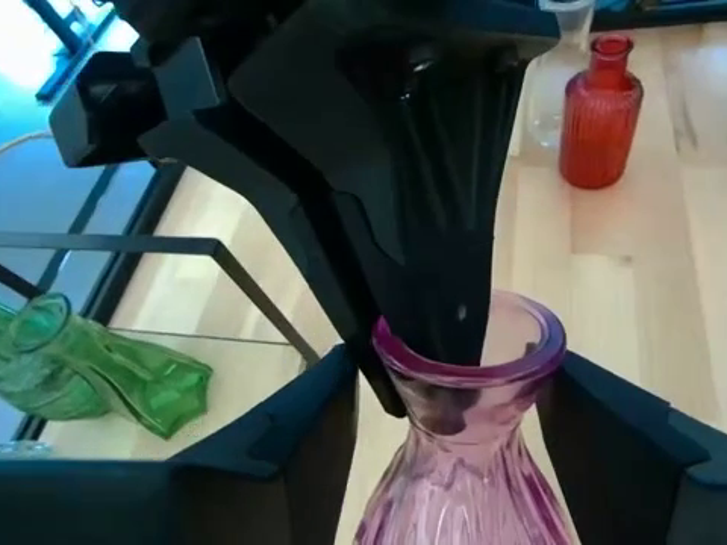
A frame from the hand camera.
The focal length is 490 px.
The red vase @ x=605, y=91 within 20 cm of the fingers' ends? No.
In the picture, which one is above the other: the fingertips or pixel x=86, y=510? The fingertips.
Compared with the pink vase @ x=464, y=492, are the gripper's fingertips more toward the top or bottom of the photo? Top.
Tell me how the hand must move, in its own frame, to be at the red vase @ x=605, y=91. Right: 14.3 cm, up: 6.2 cm, forward: 29.7 cm.
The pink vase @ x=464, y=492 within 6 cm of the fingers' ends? Yes.
